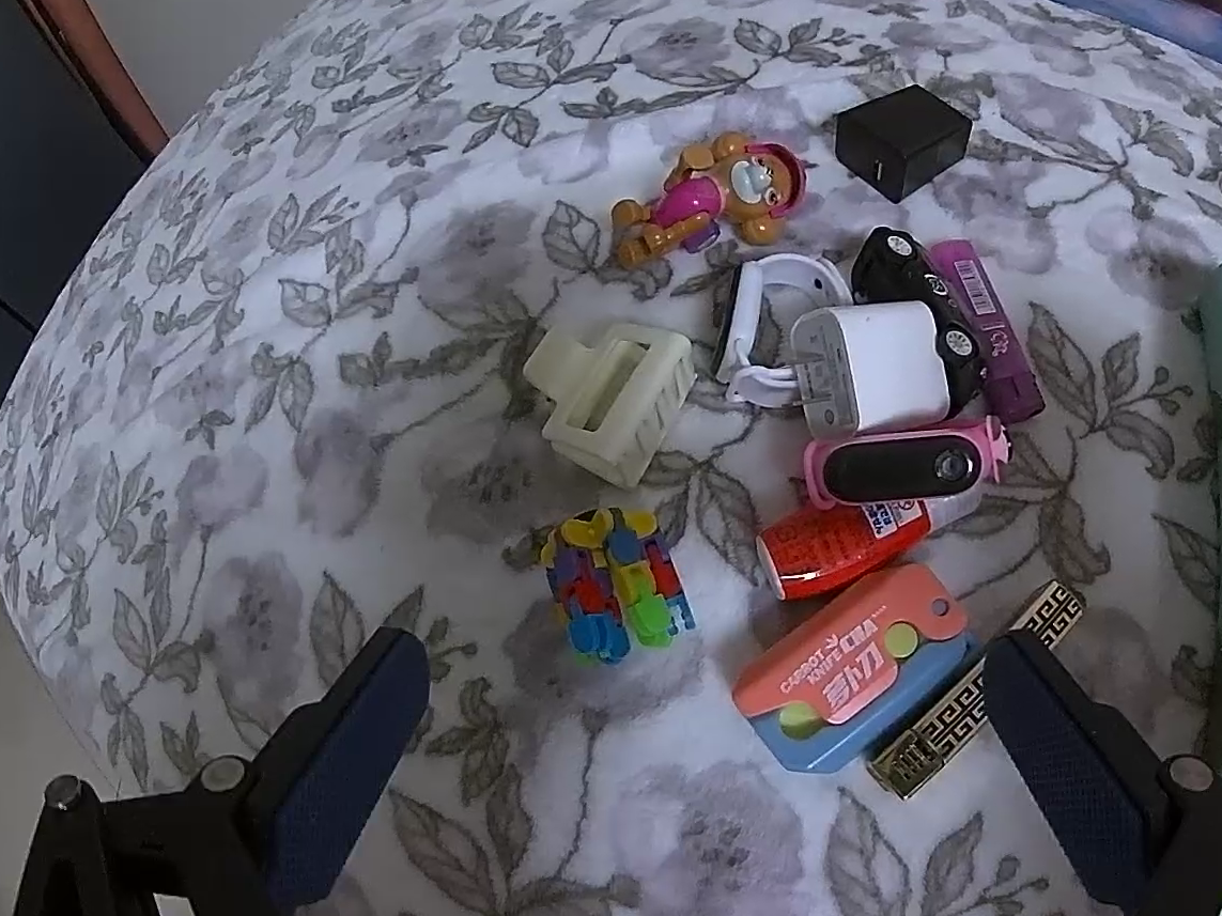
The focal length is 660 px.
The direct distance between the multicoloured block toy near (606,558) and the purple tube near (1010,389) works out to 15.0 centimeters.
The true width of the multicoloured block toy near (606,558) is 3.6 centimeters.
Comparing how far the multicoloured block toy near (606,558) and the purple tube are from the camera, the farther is the purple tube.
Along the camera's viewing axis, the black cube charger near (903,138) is 24.8 centimeters out.
